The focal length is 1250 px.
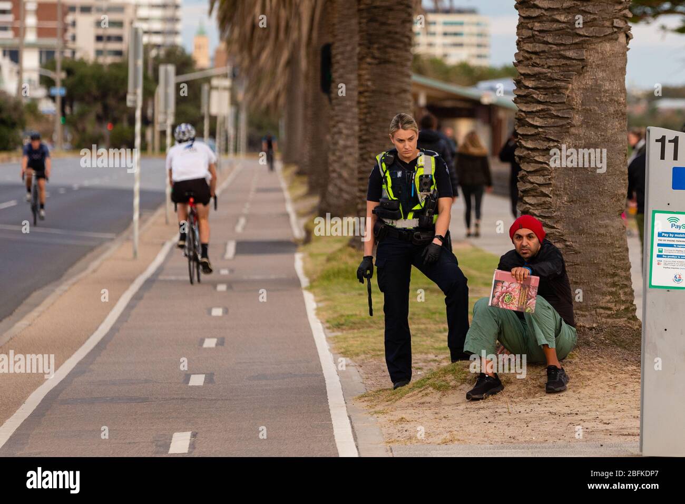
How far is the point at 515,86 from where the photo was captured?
9148 mm

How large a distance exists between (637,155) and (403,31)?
4.23 m

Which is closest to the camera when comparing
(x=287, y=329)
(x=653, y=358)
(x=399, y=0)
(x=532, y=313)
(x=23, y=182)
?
(x=653, y=358)

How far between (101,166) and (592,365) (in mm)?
62283

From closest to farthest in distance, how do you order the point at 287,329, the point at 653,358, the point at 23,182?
the point at 653,358, the point at 287,329, the point at 23,182

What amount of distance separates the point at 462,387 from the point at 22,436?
2.86m

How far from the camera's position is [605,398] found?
7.97 m

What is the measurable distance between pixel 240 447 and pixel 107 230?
1877 cm

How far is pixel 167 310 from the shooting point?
13.6 m

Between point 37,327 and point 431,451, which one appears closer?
point 431,451

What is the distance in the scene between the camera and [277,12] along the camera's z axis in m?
28.8

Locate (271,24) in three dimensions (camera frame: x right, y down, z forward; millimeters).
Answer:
(-1633, -5201, 28688)

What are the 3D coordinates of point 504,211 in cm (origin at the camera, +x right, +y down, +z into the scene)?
(393, -98, 3045)

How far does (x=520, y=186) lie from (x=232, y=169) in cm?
5974

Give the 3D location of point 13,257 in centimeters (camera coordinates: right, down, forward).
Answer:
(-500, 8, 1909)

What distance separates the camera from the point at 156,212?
31516 mm

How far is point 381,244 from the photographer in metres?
8.75

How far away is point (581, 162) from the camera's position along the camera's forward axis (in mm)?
8727

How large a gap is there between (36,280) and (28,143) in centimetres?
971

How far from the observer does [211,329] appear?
12234 millimetres

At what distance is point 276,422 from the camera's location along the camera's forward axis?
791 centimetres

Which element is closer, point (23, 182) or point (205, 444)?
point (205, 444)

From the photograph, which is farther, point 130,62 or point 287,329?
point 130,62
